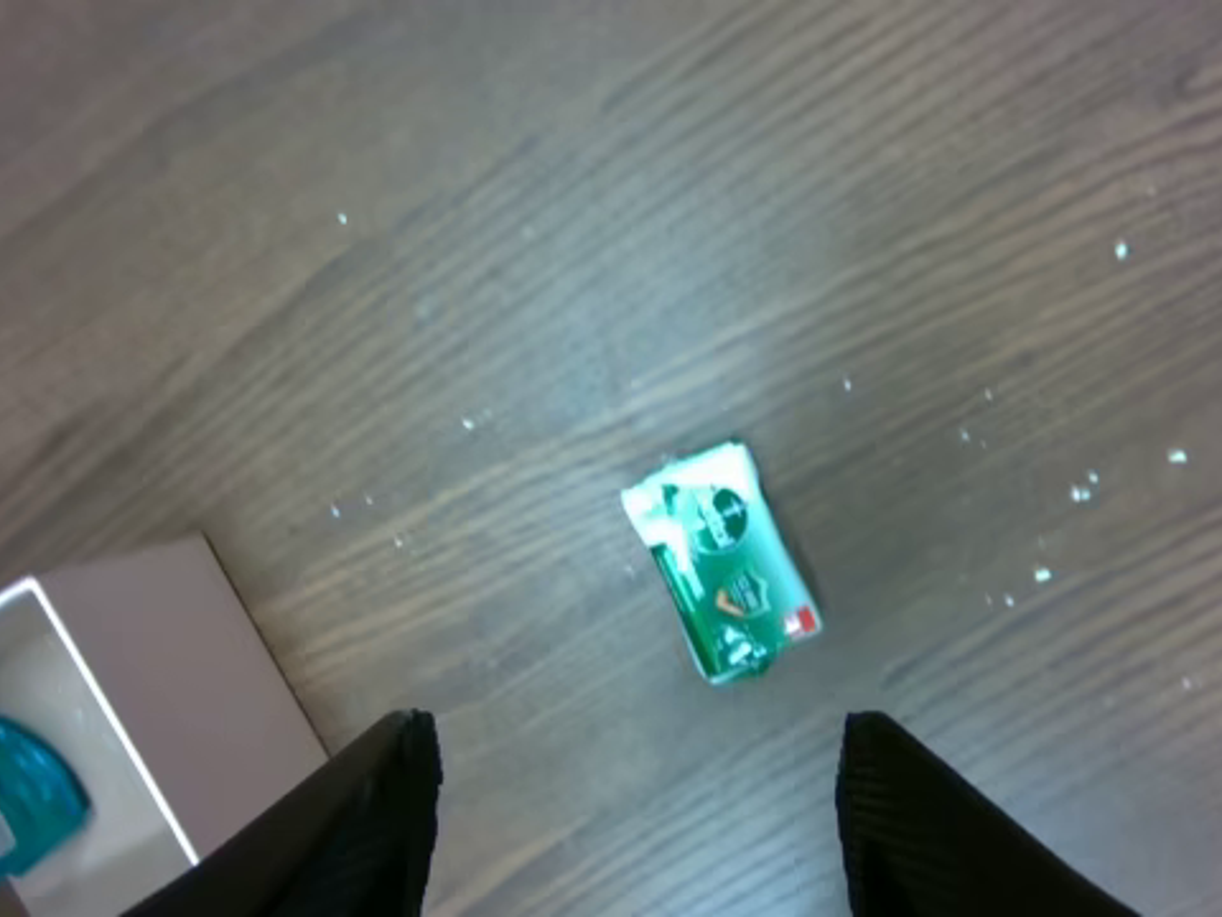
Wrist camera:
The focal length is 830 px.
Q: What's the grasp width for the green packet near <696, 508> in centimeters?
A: 5.0
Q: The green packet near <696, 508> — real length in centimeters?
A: 9.1
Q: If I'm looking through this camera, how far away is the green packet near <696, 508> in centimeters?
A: 33.9
